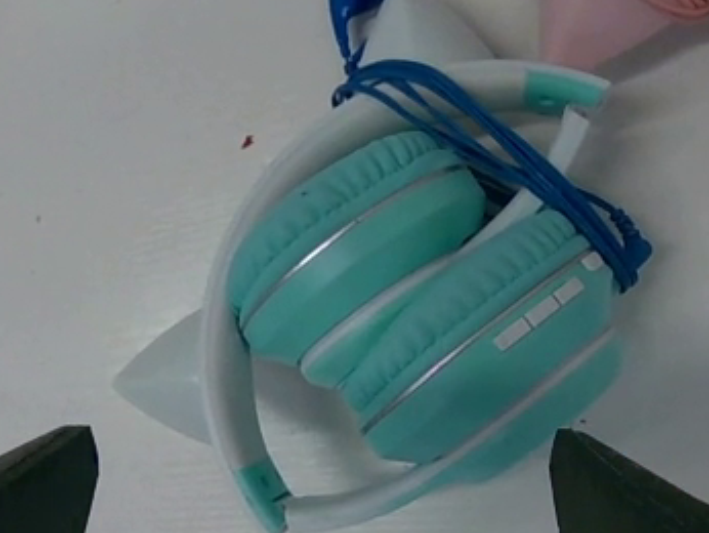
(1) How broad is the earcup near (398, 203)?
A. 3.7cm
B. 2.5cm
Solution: A
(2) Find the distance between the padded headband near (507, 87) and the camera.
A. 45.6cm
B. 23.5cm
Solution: B
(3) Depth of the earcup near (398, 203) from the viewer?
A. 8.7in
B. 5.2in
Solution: A
